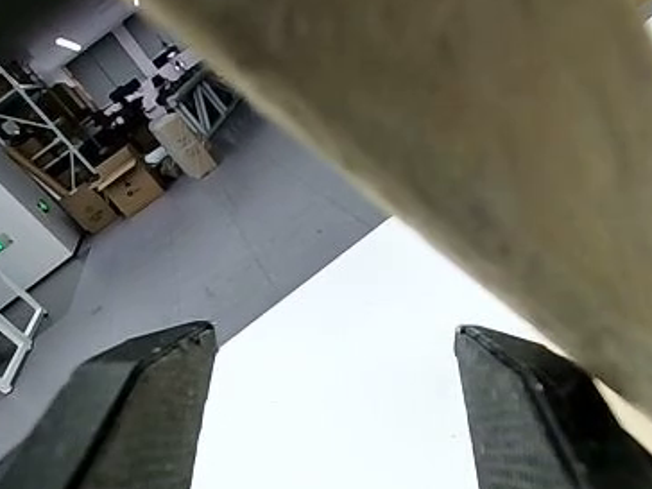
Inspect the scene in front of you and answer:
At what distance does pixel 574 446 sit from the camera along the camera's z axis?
0.184ft

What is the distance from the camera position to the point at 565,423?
5.9 cm

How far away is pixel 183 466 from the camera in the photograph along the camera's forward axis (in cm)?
8.1

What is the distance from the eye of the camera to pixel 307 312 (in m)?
0.45
